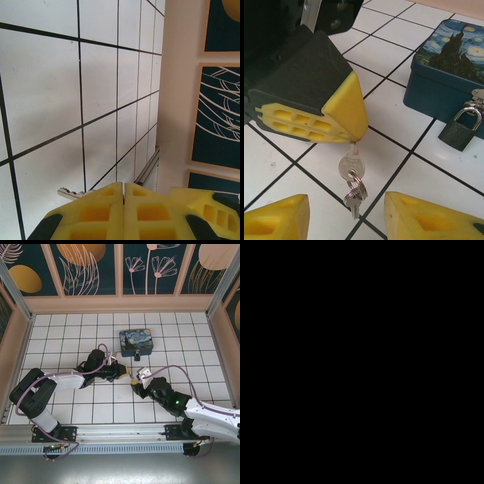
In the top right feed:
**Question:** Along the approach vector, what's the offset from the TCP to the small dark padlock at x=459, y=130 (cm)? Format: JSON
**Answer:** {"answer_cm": 14.5}

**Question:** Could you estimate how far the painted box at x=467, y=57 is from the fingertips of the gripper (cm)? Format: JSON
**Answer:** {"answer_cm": 23.8}

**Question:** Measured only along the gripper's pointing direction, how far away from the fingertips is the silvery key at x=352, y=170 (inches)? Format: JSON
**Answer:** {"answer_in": 1.2}

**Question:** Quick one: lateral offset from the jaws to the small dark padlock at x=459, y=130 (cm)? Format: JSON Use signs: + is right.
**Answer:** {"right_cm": 13.5}

